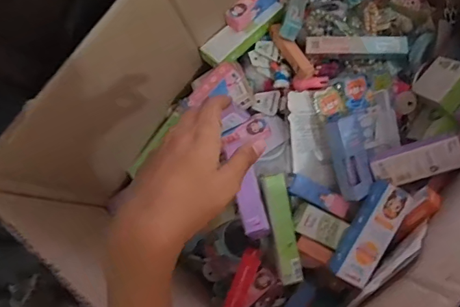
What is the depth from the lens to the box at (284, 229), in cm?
49.5
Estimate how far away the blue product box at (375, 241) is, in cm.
49.9
